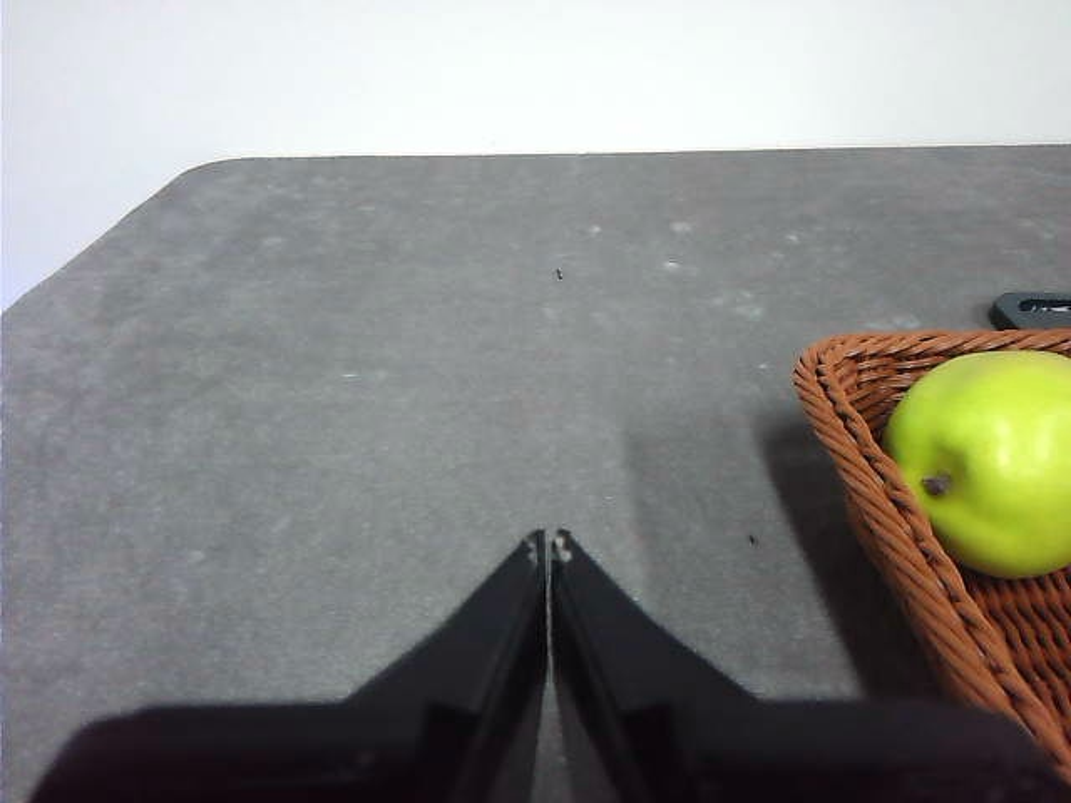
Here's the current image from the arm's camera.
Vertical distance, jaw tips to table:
0.12 meters
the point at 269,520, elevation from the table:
0.00 meters
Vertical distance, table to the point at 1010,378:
0.08 meters
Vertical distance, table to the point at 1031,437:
0.08 meters
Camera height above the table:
0.21 meters
